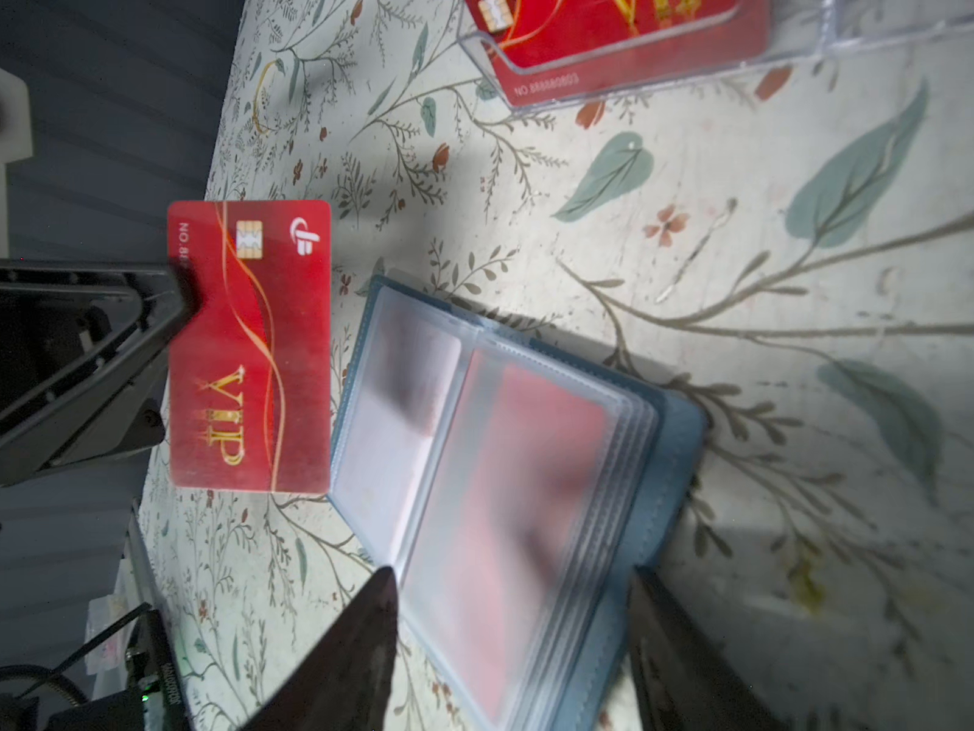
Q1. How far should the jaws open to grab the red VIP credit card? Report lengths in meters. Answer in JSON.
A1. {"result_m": 0.052}

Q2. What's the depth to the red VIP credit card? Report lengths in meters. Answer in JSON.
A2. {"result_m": 0.129}

